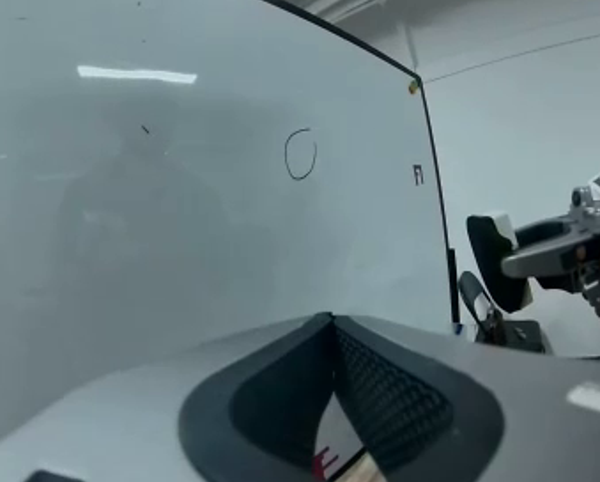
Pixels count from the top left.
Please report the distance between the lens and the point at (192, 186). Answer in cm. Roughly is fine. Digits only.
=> 30
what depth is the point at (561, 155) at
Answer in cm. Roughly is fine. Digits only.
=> 114
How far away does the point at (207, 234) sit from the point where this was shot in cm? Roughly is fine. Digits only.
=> 32
